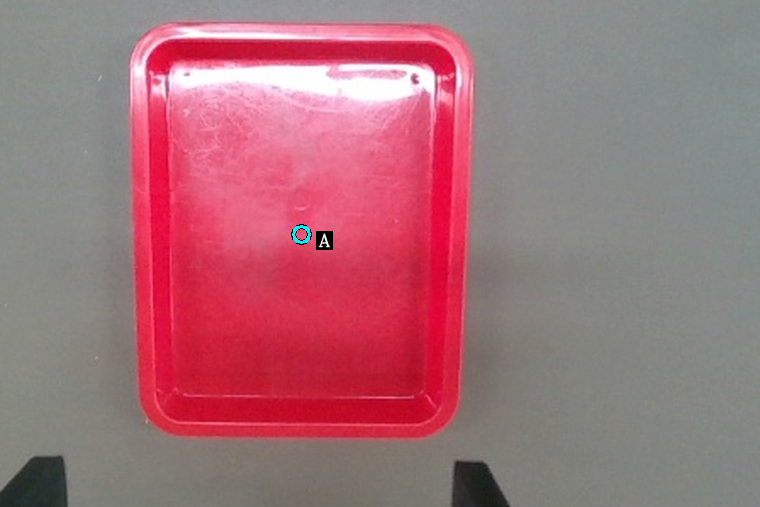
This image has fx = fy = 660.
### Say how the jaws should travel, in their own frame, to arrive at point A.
0.7 centimetres to the right, 1.6 centimetres up, 39.0 centimetres forward

